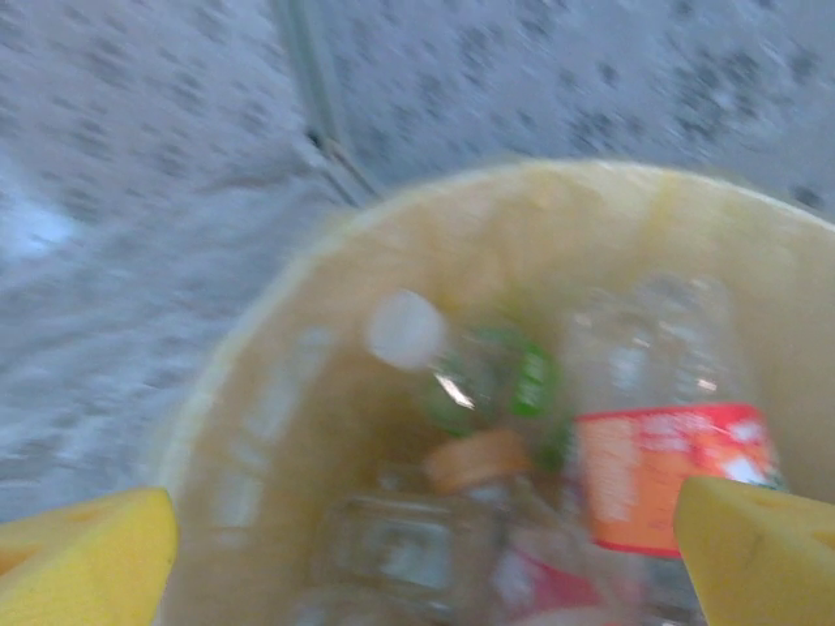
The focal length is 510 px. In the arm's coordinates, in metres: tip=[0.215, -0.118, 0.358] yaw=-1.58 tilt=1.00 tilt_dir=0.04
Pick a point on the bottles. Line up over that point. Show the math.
Bottles: pixel (659, 476)
Spot straight below the gripper: (459, 599)
Offset right in the picture ≈ 0.064 m
Offset up in the picture ≈ 0.018 m
Picture right, in the arm's axes = (cos(yaw), sin(yaw)) = (cos(-1.58), sin(-1.58)) = (-0.009, -1.000)
Picture up, in the arm's axes = (-sin(yaw), cos(yaw)) = (1.000, -0.009)
Move = offset right × picture right + offset up × picture up = 0.064 × (-0.009, -1.000) + 0.018 × (1.000, -0.009) = (0.017, -0.064) m
Target = tip + move = (0.215, -0.118) + (0.017, -0.064) = (0.232, -0.182) m
Distance to move = √(0.017² + (-0.064)²) = 0.066 m
Lined up to begin with (within 0.02 m)? 0.066 ≥ 0.02, so no
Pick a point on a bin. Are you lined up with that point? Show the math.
Bin: pixel (326, 300)
Spot straight below the gripper: (459, 599)
Offset right in the picture ≈ -0.043 m
Offset up in the picture ≈ 0.093 m
Picture right, in the arm's axes = (cos(yaw), sin(yaw)) = (cos(-1.58), sin(-1.58)) = (-0.009, -1.000)
Picture up, in the arm's axes = (-sin(yaw), cos(yaw)) = (1.000, -0.009)
Move = offset right × picture right + offset up × picture up = -0.043 × (-0.009, -1.000) + 0.093 × (1.000, -0.009) = (0.093, 0.042) m
Target = tip + move = (0.215, -0.118) + (0.093, 0.042) = (0.308, -0.076) m
Distance to move = √(0.093² + 0.042²) = 0.102 m
Lined up (within 0.02 m)? 0.102 ≥ 0.02, so no
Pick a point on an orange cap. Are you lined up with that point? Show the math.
Orange cap: pixel (476, 459)
Spot straight below the gripper: (459, 599)
Offset right in the picture ≈ 0.014 m
Offset up in the picture ≈ 0.039 m
Picture right, in the arm's axes = (cos(yaw), sin(yaw)) = (cos(-1.58), sin(-1.58)) = (-0.009, -1.000)
Picture up, in the arm's axes = (-sin(yaw), cos(yaw)) = (1.000, -0.009)
Move = offset right × picture right + offset up × picture up = 0.014 × (-0.009, -1.000) + 0.039 × (1.000, -0.009) = (0.039, -0.014) m
Target = tip + move = (0.215, -0.118) + (0.039, -0.014) = (0.254, -0.132) m
Distance to move = √(0.039² + (-0.014)²) = 0.041 m
Lined up (within 0.02 m)? 0.041 ≥ 0.02, so no
